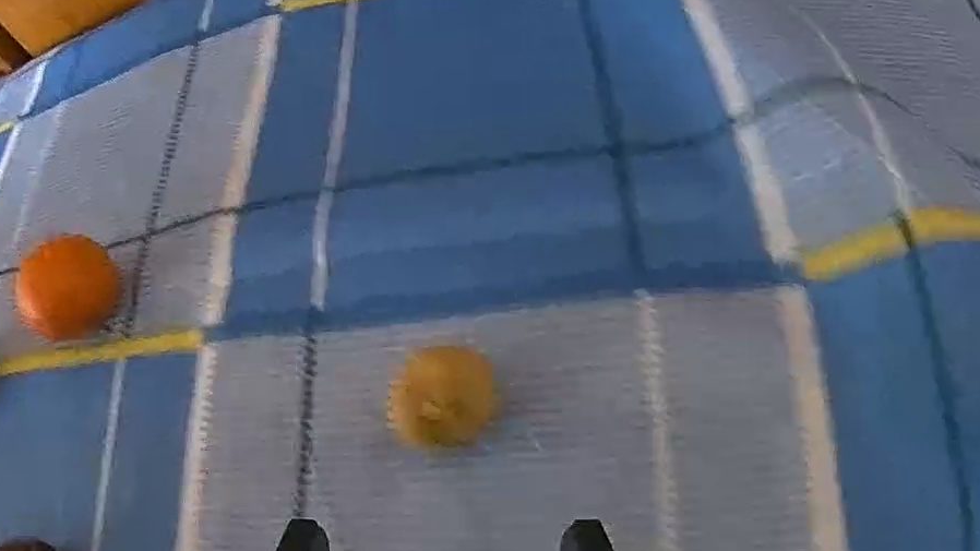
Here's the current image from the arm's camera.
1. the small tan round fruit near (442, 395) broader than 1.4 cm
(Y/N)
Y
